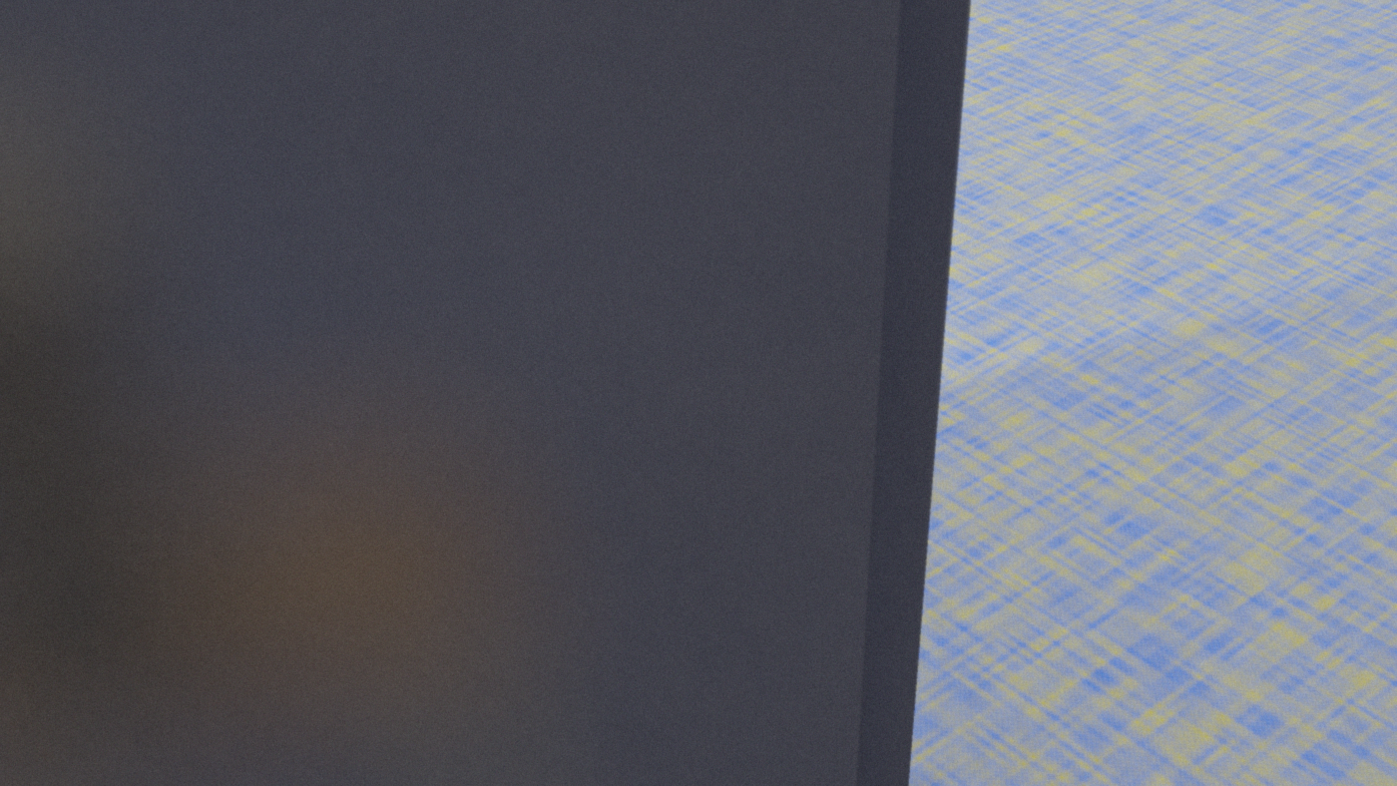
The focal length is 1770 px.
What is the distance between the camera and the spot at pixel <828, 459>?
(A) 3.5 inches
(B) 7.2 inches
B
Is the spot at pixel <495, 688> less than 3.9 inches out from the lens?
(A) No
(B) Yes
A
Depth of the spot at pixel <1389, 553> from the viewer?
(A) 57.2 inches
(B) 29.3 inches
B
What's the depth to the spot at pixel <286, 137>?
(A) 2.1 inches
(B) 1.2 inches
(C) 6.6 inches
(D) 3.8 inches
C
